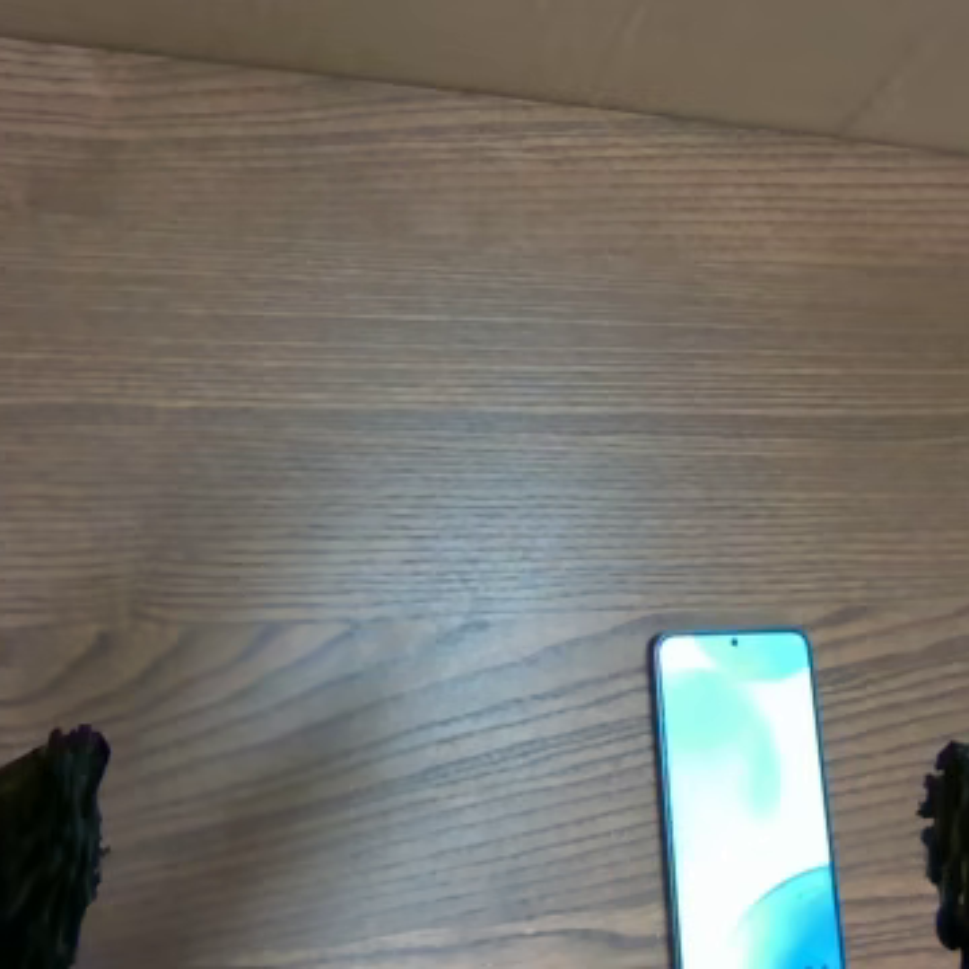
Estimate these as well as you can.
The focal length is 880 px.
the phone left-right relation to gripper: right
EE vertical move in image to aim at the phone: down
